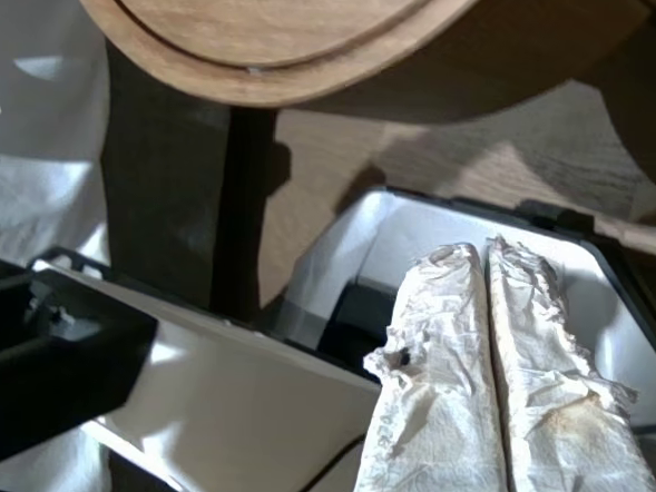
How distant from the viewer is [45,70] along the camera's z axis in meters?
0.83

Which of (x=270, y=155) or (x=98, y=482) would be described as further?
(x=270, y=155)

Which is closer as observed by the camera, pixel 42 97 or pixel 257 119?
pixel 42 97

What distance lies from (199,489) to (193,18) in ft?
0.78

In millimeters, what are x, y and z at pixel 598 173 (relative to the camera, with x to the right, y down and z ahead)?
(329, -89, 838)

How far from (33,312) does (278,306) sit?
0.50m

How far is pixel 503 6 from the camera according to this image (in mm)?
295

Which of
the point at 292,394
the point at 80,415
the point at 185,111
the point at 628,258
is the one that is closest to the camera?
the point at 80,415

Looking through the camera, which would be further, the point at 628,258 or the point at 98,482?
the point at 98,482

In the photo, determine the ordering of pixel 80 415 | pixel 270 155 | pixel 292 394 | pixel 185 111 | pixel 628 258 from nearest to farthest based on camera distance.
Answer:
pixel 80 415 < pixel 292 394 < pixel 628 258 < pixel 185 111 < pixel 270 155

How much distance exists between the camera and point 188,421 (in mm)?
337

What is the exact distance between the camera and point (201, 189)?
1.06 meters

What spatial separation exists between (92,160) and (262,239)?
0.37 m

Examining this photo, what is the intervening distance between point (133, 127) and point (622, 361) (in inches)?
25.99

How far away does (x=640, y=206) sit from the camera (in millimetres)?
810

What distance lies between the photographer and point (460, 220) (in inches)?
26.74

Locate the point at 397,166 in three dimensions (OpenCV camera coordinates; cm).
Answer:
(10.2, -11.2, 102.3)

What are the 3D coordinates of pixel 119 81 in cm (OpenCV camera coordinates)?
(-24.6, -19.6, 92.0)

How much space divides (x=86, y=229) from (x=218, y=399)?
0.63 meters

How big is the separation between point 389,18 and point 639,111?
59.8 centimetres

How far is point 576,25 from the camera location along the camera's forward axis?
0.35 meters

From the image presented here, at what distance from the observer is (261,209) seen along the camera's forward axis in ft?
3.93

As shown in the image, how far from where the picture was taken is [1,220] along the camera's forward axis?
0.83 metres
